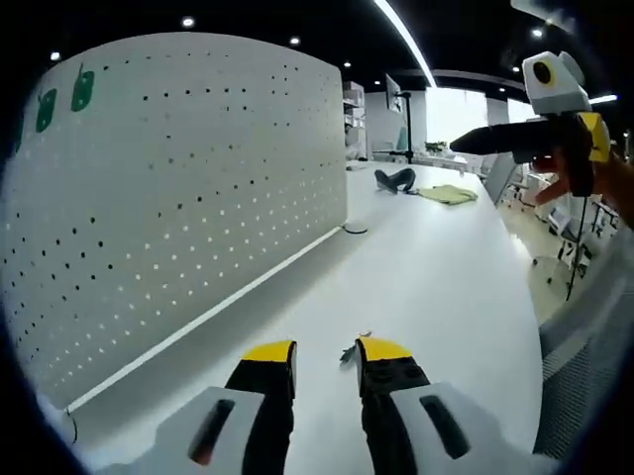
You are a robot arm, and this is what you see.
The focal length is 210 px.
Looking through the camera, point 448,374 is about 0.15 metres away.
Looking through the camera, point 324,104 is about 0.33 metres away.
The distance from point 448,374 to point 324,104 is 0.44 metres.
